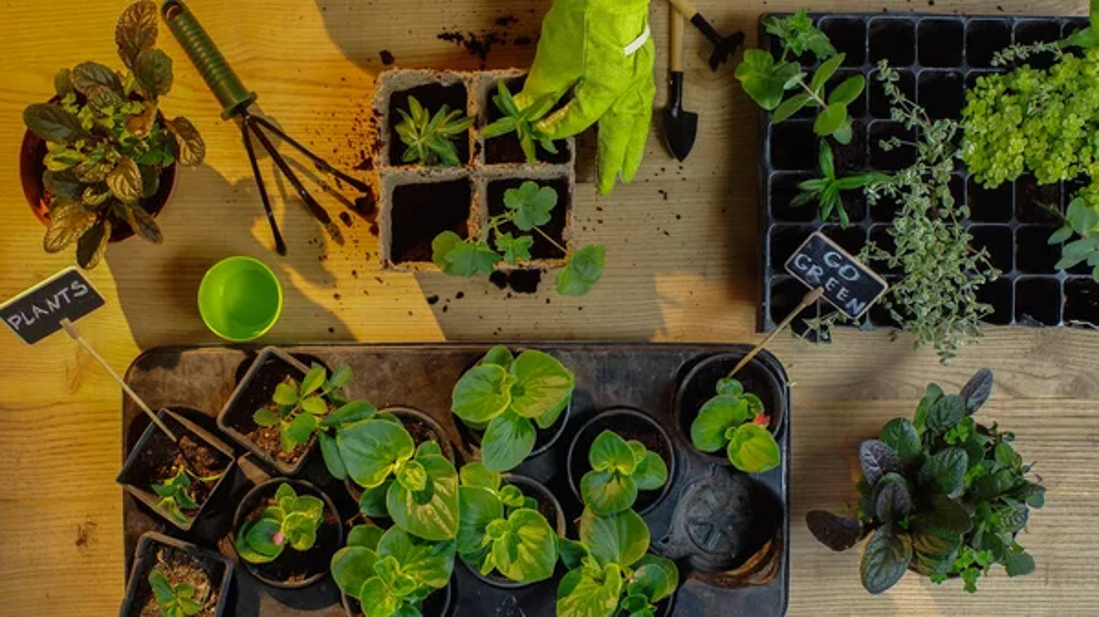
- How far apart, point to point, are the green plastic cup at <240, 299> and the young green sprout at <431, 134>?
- Best guess: 20.9cm.
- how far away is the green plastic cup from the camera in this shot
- It's 100.6cm away.
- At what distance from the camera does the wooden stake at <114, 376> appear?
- Estimated at 96.0cm.
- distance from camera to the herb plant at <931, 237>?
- Estimated at 95.9cm.
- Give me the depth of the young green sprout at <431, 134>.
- Estimated at 94.2cm.
